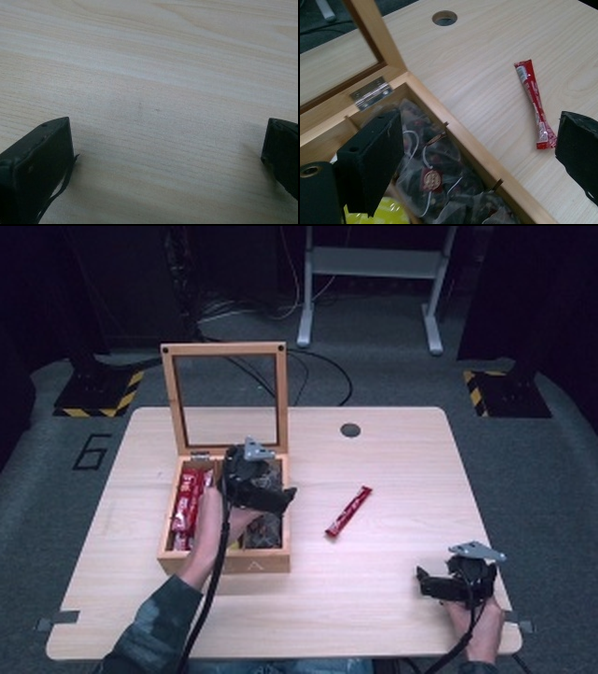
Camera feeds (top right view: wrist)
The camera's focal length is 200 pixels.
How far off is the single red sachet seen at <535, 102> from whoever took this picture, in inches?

10.6 in

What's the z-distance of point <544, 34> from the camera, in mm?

361 mm

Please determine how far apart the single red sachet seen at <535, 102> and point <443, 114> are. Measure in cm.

14.2 cm

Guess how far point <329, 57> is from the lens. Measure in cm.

36.1 cm

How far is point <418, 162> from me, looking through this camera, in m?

0.187 m

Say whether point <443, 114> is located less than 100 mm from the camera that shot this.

Nope

